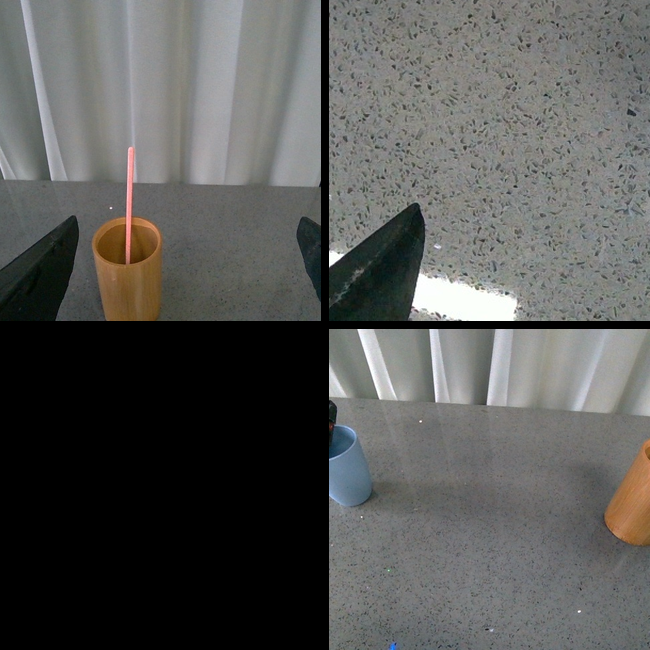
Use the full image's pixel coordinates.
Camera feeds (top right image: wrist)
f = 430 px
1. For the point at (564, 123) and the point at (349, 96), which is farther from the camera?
The point at (349, 96).
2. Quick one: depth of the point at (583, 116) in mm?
177 mm.
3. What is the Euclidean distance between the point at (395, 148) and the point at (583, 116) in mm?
87 mm.
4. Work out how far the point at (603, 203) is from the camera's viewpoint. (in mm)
180 mm.
